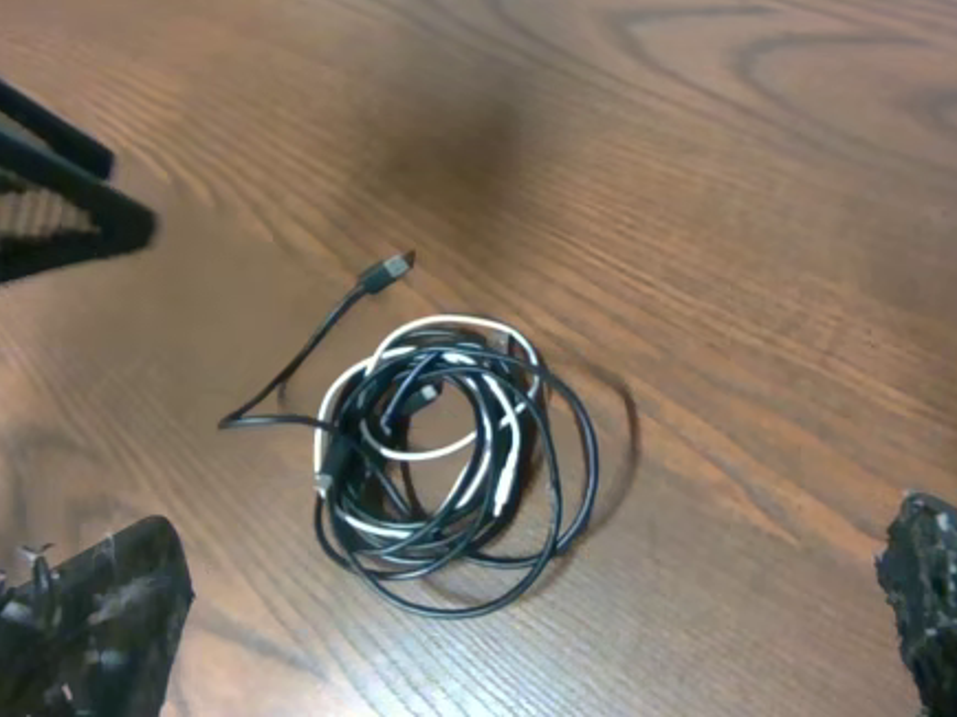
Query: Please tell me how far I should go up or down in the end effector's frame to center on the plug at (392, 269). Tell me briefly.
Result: Go 88 mm down.
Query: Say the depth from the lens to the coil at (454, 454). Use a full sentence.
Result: The coil at (454, 454) lies at roughly 394 mm from the camera.
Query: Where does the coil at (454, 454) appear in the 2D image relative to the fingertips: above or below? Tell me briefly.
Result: The coil at (454, 454) appears above the fingertips in the 2D image.
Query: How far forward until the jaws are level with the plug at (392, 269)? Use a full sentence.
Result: The approach-axis offset between the TCP and the plug at (392, 269) is 350 mm.
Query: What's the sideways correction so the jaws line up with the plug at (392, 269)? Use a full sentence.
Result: I need to move sideways to line up with the plug at (392, 269), and the move is 78 mm left.
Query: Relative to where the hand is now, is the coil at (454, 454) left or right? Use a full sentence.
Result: Relative to my fingers, the coil at (454, 454) is on my left.
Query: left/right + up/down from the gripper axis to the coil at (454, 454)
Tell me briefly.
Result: You'd move 34 mm left and 160 mm down.
